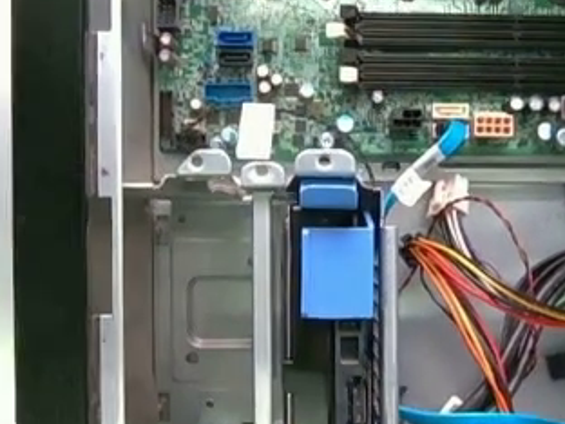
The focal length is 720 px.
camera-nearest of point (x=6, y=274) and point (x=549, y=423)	point (x=549, y=423)
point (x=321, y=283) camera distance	0.207 metres
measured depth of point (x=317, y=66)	0.348 metres
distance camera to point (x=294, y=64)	0.349 metres
